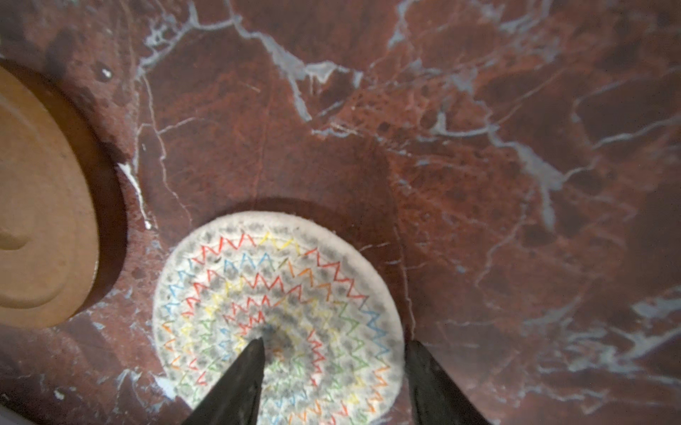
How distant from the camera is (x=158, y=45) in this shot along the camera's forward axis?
0.085 meters

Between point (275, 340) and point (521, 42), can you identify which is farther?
point (275, 340)

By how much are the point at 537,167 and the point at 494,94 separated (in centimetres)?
2.6

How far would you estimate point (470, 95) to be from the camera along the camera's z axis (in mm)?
74

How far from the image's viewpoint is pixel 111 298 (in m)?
0.114

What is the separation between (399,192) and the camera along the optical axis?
8.4 centimetres

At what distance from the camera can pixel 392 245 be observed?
0.088 metres

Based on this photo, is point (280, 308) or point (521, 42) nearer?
point (521, 42)

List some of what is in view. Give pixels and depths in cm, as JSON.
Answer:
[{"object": "cream coaster", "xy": [276, 294], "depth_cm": 9.2}]

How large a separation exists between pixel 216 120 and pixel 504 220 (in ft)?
0.350

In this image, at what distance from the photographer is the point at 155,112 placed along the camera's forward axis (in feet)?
0.298

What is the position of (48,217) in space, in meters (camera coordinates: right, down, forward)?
(-0.117, 0.001, 0.099)

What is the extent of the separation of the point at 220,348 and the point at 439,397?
8.4 cm

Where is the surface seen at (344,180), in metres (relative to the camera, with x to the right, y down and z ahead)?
(0.004, -0.011, 0.086)

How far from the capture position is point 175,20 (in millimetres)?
82

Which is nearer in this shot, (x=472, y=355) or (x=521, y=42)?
(x=521, y=42)

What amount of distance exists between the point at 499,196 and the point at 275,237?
0.078 m

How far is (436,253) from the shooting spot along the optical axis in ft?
0.284
